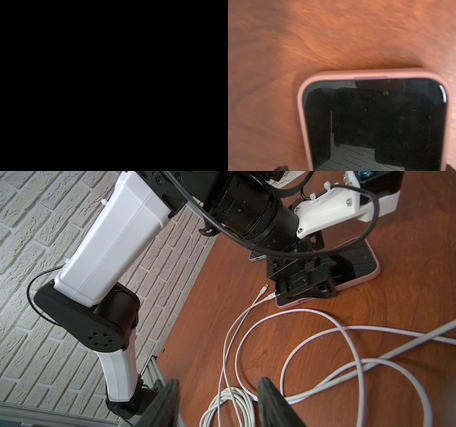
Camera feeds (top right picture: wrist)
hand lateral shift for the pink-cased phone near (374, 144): right: 0.5 cm
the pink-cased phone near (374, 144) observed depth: 9.0 cm
